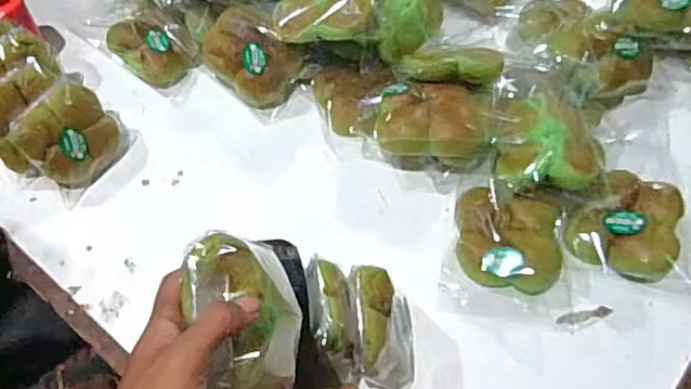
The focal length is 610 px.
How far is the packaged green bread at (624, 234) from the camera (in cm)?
66.7
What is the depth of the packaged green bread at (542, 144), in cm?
66.7
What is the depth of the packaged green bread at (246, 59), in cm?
76.4
